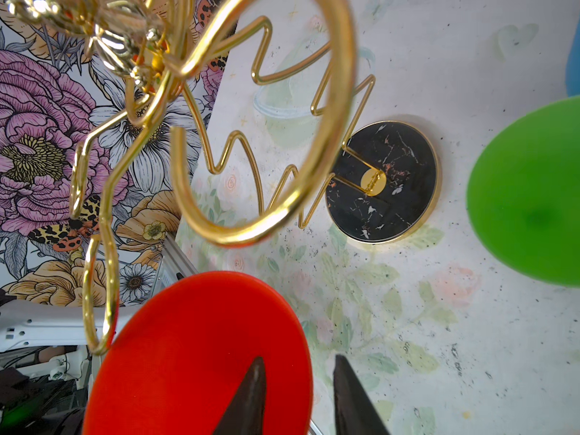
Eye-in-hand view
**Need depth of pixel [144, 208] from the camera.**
around 70.0 centimetres

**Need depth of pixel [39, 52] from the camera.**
around 48.4 centimetres

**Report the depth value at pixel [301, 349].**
around 9.9 centimetres

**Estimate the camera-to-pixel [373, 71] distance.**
around 36.9 centimetres

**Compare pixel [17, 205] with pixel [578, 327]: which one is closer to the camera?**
pixel [578, 327]

